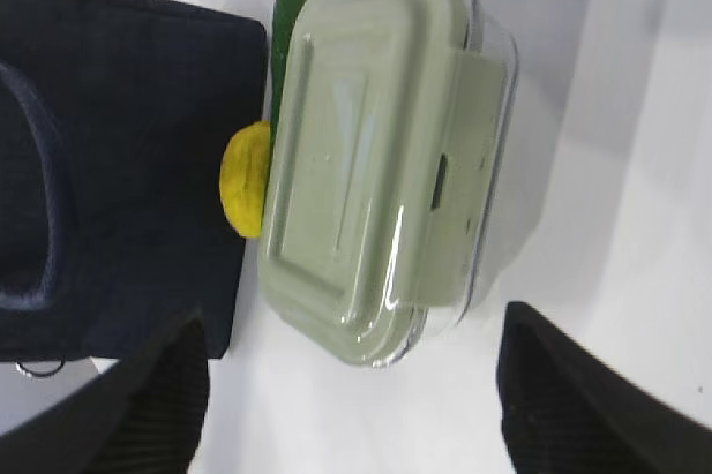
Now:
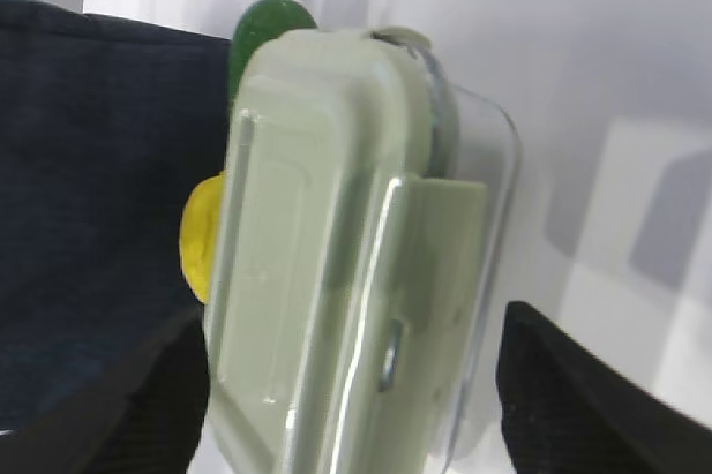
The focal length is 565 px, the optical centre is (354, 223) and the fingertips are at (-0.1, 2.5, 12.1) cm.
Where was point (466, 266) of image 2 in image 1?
[487, 125]
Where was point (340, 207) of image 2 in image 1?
[400, 81]
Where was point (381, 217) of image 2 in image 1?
[432, 81]
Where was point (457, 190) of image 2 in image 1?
[485, 61]
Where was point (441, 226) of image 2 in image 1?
[473, 88]
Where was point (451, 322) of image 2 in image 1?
[478, 167]
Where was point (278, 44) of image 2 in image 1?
out of view
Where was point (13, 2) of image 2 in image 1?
out of view
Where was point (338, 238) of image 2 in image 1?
[399, 103]
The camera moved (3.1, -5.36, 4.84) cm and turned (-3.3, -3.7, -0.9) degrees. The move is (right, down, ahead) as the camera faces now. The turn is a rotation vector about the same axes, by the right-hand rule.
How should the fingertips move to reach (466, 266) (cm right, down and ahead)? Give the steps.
In image 1: (487, 125)
Lens distortion: small
With the camera's turn undone = (487, 125) rotated by (3.3, 3.7, 0.9) degrees = (530, 91)
Shift in y = 91 - 266 = -175 px
Pixels from centre = 91 - 223 = -132 px
Depth = (focal length * move down - pixels from centre * move ahead) / shift = (565 * (-5.36) - (-132) * 4.84) / (-175) = (-3028.4 - (-638.88)) / (-175) = -2389.52 / (-175) = 13.7 cm
Right of the camera = (x - centre x) * depth / focal length = (466 - 354) * 13.7 / 565 = 2.7 cm
Down from the camera = (y - centre y) * depth / focal length = (266 - 223) * 13.7 / 565 = 1.0 cm
Offset = (right, down, depth) - fingertips = (2.7, 1.0, 13.7) - (-0.1, 2.5, 12.1) = (2.8, -1.5, 1.6) cm
Would closing now pinch that exact spot? no
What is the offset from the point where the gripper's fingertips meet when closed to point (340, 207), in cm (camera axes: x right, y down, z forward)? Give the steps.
In image 1: (400, 81)
Lens distortion: small
With the camera's turn undone = (400, 81) rotated by (3.3, 3.7, 0.9) degrees = (441, 46)
Shift in y = 46 - 207 = -161 px
Pixels from centre = 46 - 223 = -177 px
Depth = (focal length * move down - pixels from centre * move ahead) / shift = (565 * (-5.36) - (-177) * 4.84) / (-161) = (-3028.4 - (-856.68)) / (-161) = -2171.72 / (-161) = 13.5 cm
Right of the camera = (x - centre x) * depth / focal length = (340 - 354) * 13.5 / 565 = -0.3 cm
Down from the camera = (y - centre y) * depth / focal length = (207 - 223) * 13.5 / 565 = -0.4 cm
Offset = (right, down, depth) - fingertips = (-0.3, -0.4, 13.5) - (-0.1, 2.5, 12.1) = (-0.2, -2.9, 1.4) cm
Would closing now pinch that exact spot? no
